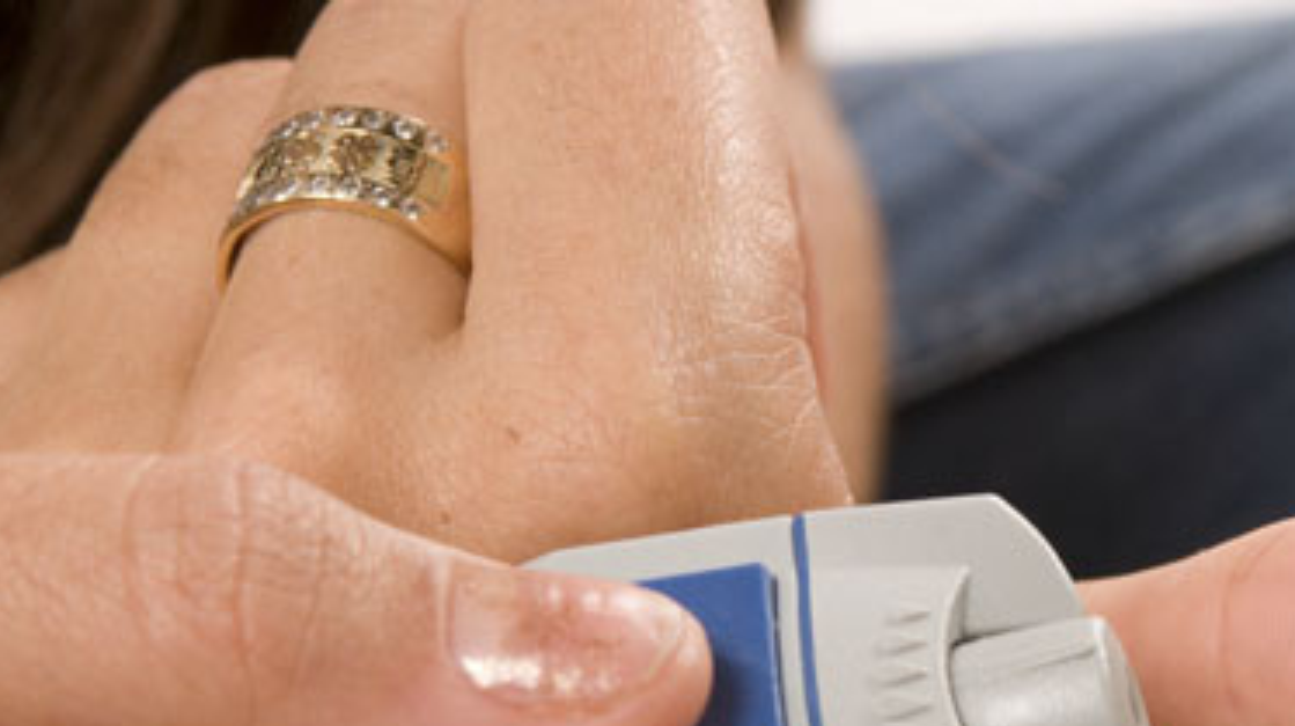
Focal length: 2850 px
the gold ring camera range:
220 millimeters
